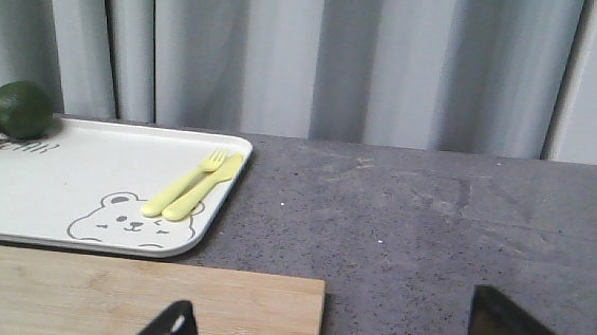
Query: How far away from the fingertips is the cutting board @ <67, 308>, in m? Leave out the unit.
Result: 0.320
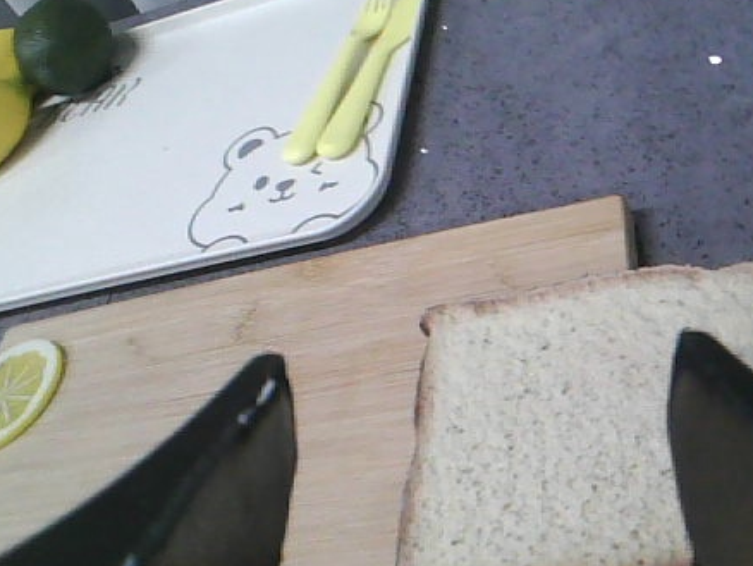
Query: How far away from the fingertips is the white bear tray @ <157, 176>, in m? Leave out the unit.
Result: 0.449
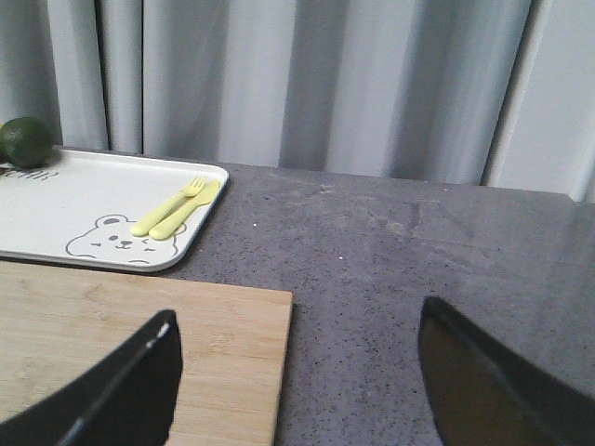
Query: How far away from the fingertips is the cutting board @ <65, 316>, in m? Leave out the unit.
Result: 0.320
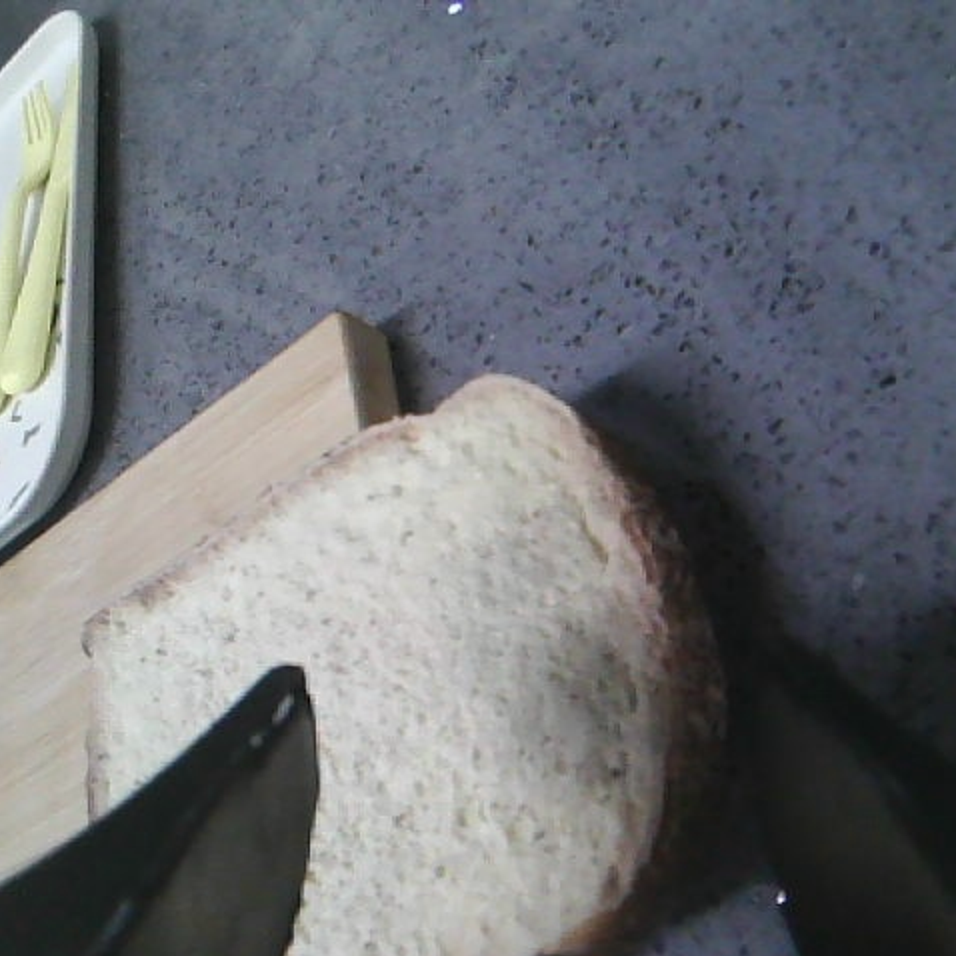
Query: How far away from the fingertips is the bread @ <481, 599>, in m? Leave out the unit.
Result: 0.050
